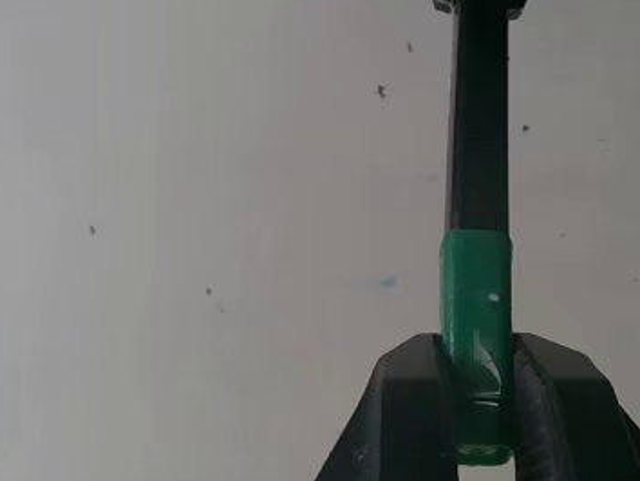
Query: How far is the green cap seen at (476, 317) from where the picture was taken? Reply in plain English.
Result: It's about 0.09m away.
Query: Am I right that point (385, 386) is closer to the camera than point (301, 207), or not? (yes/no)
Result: yes
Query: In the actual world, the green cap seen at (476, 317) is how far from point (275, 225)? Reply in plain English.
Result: The distance is about 0.11m.
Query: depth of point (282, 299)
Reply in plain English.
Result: It's about 0.18m away.
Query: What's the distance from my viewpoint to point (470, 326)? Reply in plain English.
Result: Maybe 0.09m.
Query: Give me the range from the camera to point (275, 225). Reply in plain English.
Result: Depth: 0.20m.
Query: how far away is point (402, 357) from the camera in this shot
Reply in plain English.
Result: It's roughly 0.09m from the lens.
